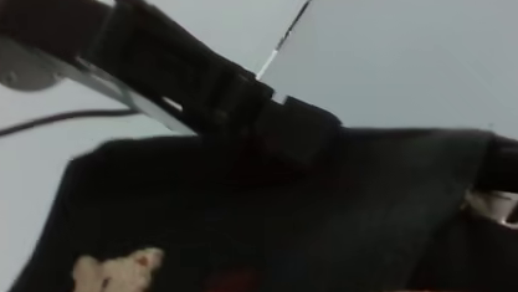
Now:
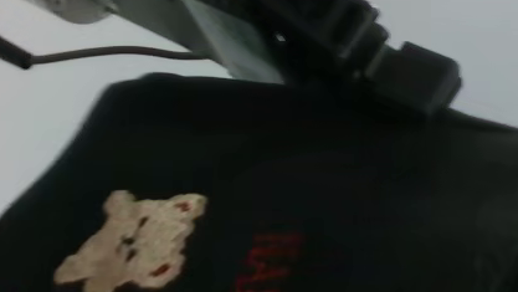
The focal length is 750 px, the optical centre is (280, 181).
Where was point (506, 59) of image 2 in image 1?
out of view
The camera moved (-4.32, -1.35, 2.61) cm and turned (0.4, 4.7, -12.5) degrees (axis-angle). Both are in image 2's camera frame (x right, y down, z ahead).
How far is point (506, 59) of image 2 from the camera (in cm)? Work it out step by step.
In image 1: out of view, so can't triangulate
Estimated depth ≈ 68.0 cm
